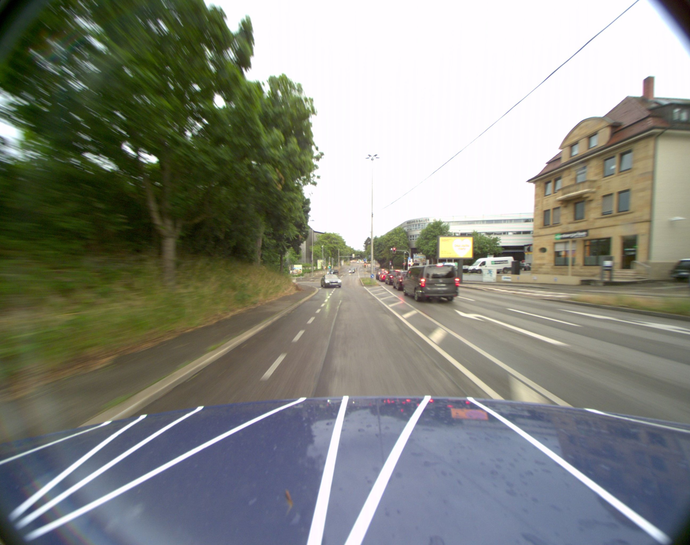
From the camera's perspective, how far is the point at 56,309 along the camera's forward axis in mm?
4942

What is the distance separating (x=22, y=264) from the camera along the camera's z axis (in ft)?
18.1

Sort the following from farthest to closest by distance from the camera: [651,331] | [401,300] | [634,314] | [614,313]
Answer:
[401,300], [614,313], [634,314], [651,331]

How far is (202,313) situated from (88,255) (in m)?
3.99

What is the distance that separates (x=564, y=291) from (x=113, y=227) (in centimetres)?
2571

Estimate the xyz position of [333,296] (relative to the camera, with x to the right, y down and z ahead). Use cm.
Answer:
(-93, 151, 1708)

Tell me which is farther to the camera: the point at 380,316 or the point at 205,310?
the point at 380,316

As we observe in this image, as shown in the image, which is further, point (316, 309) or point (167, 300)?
point (316, 309)

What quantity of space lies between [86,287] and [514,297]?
19.1 meters

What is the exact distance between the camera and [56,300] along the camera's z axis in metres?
5.29

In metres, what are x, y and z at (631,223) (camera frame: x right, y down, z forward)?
(22.31, -4.02, 18.97)

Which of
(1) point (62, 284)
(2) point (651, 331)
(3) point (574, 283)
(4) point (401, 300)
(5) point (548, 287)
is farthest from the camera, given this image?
(5) point (548, 287)

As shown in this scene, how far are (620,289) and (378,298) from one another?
17.4 m

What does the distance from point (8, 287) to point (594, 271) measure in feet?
109

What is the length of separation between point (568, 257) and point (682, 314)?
26.2m

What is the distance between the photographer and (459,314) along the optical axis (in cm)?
932

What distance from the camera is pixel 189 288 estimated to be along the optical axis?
8934 mm

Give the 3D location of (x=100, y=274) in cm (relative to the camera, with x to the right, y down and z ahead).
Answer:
(-690, -3, 680)

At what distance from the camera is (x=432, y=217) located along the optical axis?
253 feet

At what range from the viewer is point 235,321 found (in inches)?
321

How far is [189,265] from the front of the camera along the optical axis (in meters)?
11.3

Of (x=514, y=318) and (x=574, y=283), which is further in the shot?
(x=574, y=283)

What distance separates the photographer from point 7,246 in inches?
206
